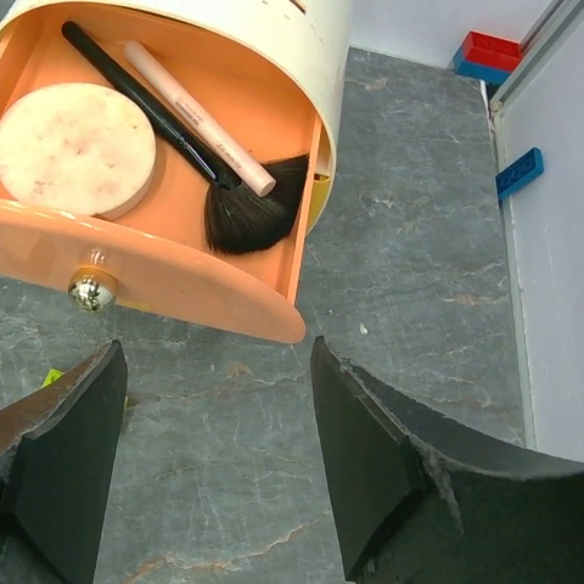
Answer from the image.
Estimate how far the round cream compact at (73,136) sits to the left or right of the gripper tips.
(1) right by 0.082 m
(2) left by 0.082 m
(2) left by 0.082 m
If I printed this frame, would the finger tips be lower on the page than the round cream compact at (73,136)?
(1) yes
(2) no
(1) yes
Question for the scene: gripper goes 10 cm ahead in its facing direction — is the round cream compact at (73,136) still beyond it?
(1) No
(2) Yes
(2) Yes
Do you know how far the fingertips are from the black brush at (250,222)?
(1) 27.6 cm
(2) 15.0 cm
(2) 15.0 cm
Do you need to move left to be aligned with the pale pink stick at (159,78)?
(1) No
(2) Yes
(2) Yes
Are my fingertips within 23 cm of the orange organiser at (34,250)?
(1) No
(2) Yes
(2) Yes
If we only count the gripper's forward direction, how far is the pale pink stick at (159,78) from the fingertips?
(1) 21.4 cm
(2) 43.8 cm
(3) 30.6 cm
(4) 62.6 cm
(1) 21.4 cm
